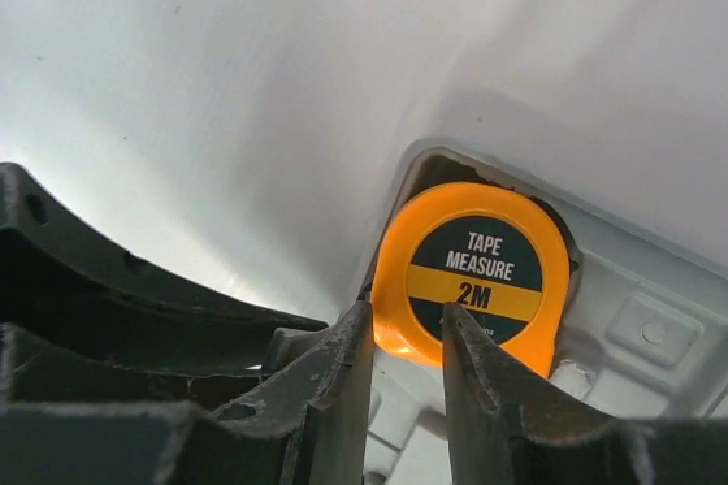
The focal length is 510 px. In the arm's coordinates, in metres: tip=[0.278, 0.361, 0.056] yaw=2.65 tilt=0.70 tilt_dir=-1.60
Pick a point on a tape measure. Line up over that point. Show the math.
Tape measure: pixel (473, 246)
Where the gripper would land: (412, 304)
Error right in the picture ≈ 0.017 m
Error up in the picture ≈ 0.018 m
Picture right, in the arm's axes = (cos(yaw), sin(yaw)) = (cos(2.65), sin(2.65)) = (-0.882, 0.472)
Picture up, in the arm's axes = (-sin(yaw), cos(yaw)) = (-0.472, -0.882)
Move = error right × picture right + error up × picture up = 0.017 × (-0.882, 0.472) + 0.018 × (-0.472, -0.882) = (-0.023, -0.008) m
Goal = tip + move = (0.278, 0.361) + (-0.023, -0.008) = (0.255, 0.353) m
Length of the move = √((-0.023)² + (-0.008)²) = 0.024 m
Already lined up (within 0.02 m)? 0.024 ≥ 0.02, so no
